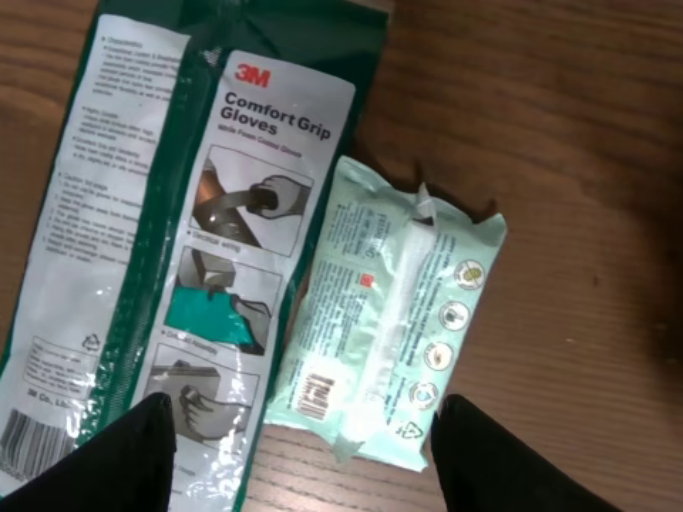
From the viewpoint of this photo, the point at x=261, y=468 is 230 mm away.
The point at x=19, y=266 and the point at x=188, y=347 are 100 mm apart.
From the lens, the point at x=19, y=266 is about 220 mm away.
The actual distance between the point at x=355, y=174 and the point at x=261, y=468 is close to 153 mm.
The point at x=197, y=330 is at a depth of 209 mm.
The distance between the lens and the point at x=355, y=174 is 213 mm.
